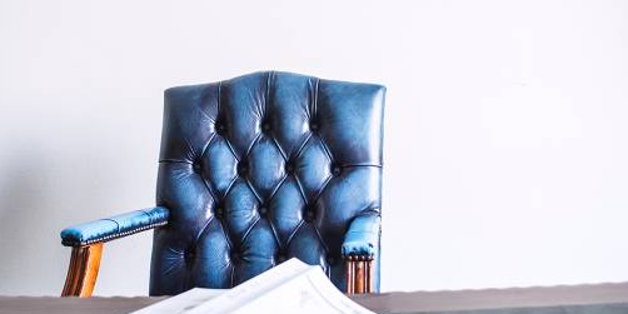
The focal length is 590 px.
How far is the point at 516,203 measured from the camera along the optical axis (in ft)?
5.84

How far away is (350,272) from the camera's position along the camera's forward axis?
35.8 inches

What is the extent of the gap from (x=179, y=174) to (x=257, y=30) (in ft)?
2.00

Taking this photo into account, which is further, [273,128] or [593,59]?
[593,59]

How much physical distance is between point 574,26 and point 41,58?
1.57 meters

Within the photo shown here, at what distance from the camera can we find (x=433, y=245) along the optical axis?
5.75 feet

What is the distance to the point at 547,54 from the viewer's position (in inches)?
69.8

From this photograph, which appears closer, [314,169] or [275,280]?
[275,280]

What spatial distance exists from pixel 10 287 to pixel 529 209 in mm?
1572

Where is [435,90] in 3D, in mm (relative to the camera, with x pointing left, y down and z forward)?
(-357, -194, 1738)

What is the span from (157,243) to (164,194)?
0.35 ft

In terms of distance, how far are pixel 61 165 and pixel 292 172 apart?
81cm

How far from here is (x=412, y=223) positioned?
5.72 feet

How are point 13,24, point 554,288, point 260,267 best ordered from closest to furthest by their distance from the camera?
point 554,288, point 260,267, point 13,24

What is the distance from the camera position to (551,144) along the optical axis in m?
1.78

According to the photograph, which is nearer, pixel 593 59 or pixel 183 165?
pixel 183 165

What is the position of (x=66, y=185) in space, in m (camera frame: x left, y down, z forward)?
(0.73, 0.08, 1.69)

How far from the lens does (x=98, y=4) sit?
66.0 inches

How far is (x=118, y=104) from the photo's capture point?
1.69 meters

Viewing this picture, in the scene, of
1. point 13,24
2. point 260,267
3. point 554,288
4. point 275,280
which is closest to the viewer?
point 275,280

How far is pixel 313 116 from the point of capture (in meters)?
1.28

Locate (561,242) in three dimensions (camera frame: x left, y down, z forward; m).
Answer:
(-0.75, 0.26, 1.81)

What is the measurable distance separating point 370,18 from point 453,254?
0.74 meters
